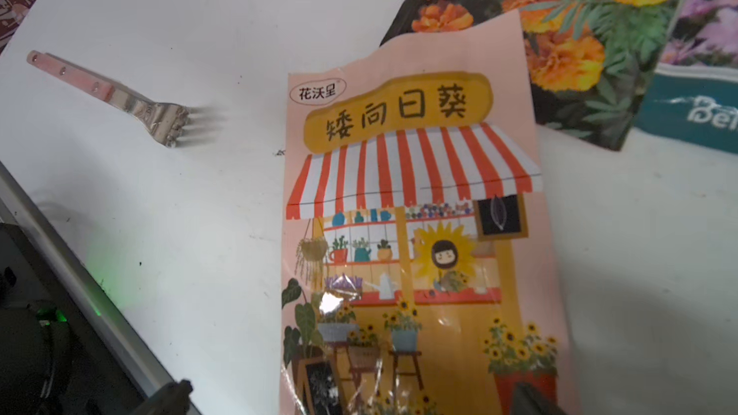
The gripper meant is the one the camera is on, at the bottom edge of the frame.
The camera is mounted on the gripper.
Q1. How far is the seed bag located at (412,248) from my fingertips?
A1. around 6.2 cm

